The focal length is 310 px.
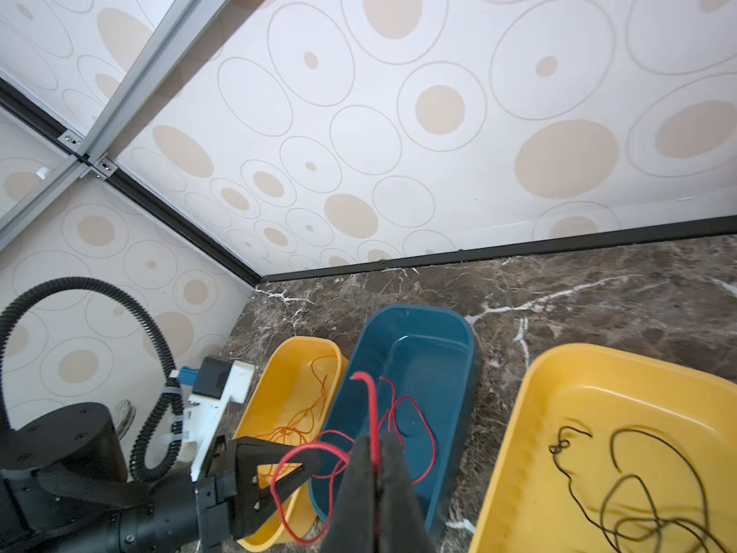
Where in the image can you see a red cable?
(371, 397)

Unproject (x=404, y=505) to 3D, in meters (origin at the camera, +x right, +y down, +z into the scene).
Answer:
(0.008, 0.046, 0.066)

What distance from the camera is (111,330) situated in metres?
0.66

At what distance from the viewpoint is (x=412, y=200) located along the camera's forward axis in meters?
0.48

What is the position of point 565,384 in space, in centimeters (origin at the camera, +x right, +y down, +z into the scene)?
(20.0, 10.2, 30.6)

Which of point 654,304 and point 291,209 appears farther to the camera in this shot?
point 291,209

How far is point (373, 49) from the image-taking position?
32.7 cm

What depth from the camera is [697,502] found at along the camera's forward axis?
229mm

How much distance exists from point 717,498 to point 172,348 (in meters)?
0.89

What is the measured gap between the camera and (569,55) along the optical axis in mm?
276

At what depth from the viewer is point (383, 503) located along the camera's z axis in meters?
0.07

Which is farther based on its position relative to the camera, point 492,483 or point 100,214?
point 100,214

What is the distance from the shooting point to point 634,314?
0.32 metres

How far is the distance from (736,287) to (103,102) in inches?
33.92

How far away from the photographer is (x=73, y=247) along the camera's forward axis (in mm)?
619

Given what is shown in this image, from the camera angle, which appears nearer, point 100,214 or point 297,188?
point 297,188

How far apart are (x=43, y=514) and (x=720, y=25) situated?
0.58 metres

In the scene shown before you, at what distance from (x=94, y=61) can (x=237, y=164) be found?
0.714ft
